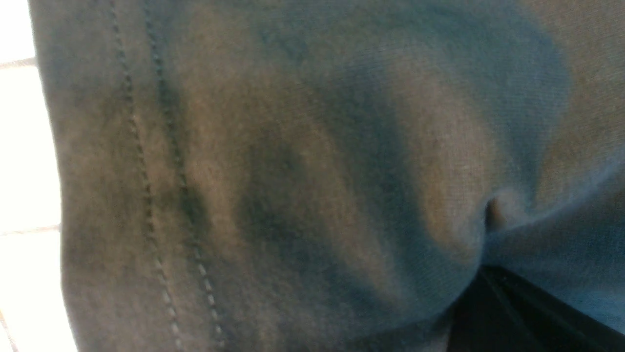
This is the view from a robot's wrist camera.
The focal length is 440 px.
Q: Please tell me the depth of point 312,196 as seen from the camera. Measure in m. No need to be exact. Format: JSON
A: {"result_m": 0.09}
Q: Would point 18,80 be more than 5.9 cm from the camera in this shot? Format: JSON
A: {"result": true}
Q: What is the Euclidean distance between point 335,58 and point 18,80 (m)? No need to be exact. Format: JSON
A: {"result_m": 0.07}
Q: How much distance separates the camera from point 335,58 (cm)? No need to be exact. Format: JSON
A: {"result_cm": 9}
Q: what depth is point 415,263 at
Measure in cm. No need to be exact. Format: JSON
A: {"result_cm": 9}
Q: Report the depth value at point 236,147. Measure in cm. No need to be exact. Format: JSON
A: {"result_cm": 9}
